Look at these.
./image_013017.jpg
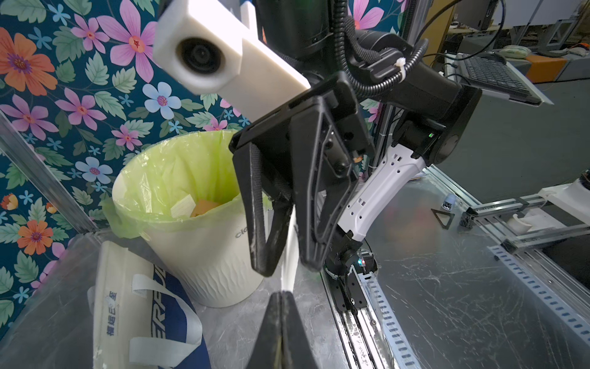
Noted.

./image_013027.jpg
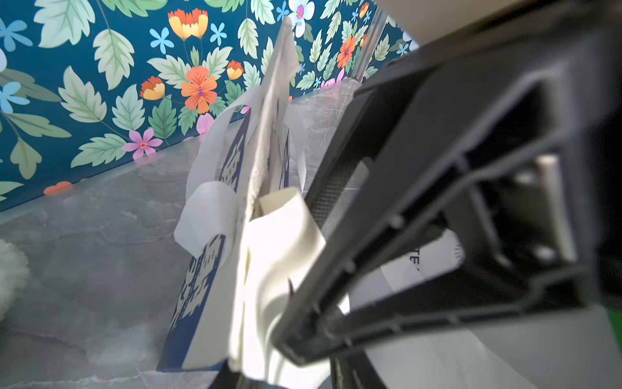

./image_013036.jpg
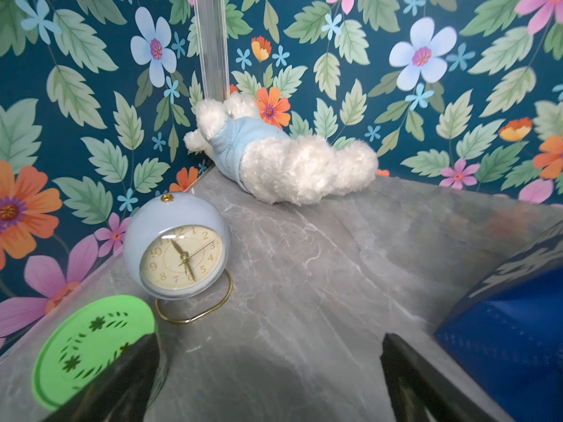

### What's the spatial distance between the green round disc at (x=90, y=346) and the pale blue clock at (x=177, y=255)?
3.1 inches

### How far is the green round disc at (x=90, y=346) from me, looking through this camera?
5.9 inches

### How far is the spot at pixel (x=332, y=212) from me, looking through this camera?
13.9 inches

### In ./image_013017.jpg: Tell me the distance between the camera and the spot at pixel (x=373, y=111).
25.6 inches

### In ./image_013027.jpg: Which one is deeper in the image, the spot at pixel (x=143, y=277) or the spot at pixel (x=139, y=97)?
the spot at pixel (x=139, y=97)

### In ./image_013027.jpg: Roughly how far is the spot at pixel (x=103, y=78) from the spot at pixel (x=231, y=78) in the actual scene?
7.8 inches

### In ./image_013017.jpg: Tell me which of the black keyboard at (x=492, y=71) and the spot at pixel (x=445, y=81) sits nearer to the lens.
the spot at pixel (x=445, y=81)

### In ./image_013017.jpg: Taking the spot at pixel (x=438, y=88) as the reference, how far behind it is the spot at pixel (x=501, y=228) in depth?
13.8 inches

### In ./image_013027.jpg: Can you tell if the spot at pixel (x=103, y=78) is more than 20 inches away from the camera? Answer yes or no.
no

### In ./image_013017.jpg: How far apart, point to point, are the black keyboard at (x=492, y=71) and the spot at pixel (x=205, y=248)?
31.4 inches

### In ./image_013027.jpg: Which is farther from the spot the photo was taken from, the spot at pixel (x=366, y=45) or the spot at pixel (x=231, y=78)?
the spot at pixel (x=366, y=45)

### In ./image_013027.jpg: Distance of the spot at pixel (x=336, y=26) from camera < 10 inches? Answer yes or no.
no

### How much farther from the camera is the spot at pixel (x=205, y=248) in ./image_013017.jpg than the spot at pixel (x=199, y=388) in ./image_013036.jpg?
5.8 inches

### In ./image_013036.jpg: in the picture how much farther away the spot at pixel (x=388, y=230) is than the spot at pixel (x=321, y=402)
6.0 inches

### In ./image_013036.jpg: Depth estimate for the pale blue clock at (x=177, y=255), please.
8.0 inches

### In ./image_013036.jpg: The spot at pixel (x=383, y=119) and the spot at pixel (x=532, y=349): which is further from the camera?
the spot at pixel (x=383, y=119)

